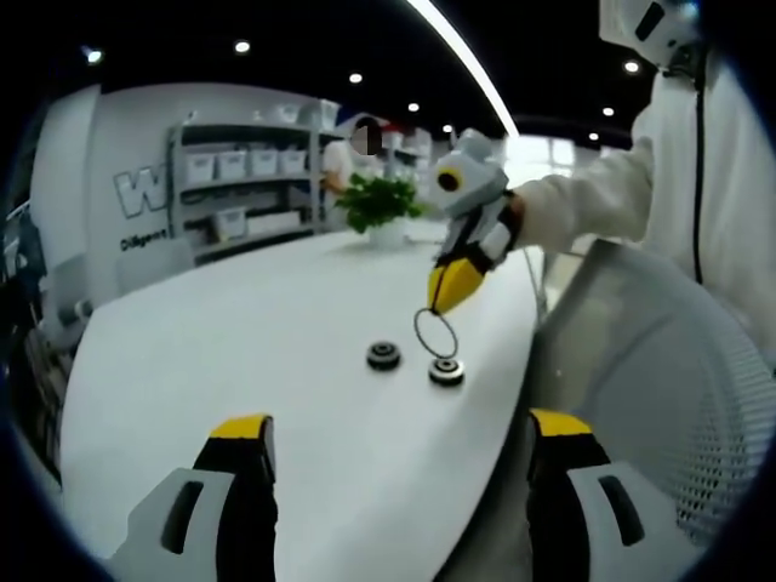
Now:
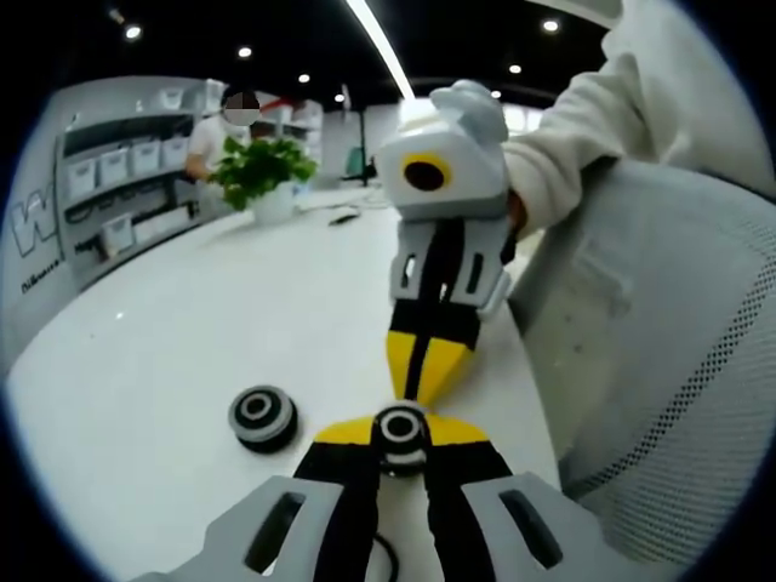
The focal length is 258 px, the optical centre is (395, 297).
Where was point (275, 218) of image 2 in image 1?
[389, 244]
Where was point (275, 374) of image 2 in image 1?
[391, 341]
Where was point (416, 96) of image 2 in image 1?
[520, 133]
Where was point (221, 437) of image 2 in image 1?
[356, 362]
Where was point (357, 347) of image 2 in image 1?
[437, 337]
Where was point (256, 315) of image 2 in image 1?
[380, 312]
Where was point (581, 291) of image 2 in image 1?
[573, 328]
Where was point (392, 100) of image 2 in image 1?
[497, 135]
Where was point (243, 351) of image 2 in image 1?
[372, 328]
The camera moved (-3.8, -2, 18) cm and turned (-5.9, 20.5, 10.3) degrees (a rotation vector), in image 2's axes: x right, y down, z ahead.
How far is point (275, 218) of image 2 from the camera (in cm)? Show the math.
In image 1: (389, 244)
Lens distortion: too large to triangulate
Depth ≈ 73.0 cm
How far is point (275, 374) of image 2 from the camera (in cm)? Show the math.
In image 1: (391, 341)
Lens distortion: too large to triangulate
Depth ≈ 17.8 cm
